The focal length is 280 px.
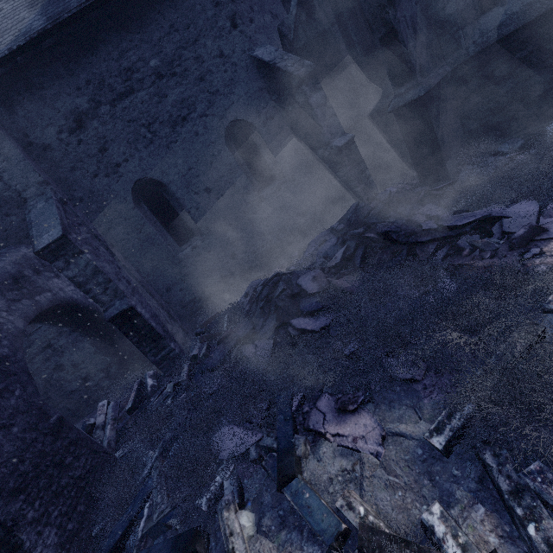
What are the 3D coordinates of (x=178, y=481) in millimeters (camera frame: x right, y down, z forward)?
(-1389, 2906, 3916)

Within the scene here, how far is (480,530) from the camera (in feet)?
6.63

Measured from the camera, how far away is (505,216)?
424 centimetres

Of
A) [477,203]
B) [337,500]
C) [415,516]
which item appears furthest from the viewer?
[477,203]

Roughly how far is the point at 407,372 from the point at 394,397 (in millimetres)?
332

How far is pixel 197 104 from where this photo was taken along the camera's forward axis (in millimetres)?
7000

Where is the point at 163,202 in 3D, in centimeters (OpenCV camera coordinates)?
(-307, -201, 754)

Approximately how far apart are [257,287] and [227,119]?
14.7 feet

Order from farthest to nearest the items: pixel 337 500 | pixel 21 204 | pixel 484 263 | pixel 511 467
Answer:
1. pixel 21 204
2. pixel 484 263
3. pixel 337 500
4. pixel 511 467

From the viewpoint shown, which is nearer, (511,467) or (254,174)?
(511,467)

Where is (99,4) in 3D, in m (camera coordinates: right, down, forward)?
(-3.75, -5.77, 5.88)

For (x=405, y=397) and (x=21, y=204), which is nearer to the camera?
(x=405, y=397)

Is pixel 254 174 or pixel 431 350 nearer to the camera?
pixel 431 350

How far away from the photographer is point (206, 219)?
25.5 ft

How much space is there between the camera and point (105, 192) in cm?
693

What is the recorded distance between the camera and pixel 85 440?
4730mm

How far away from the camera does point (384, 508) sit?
97.4 inches

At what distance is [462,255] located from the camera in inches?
176

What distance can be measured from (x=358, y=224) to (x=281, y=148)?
3.22 m

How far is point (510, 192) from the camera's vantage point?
4.78m

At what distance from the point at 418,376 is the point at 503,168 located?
4918mm

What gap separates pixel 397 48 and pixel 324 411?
6430mm

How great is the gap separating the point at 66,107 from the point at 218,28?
4.04m
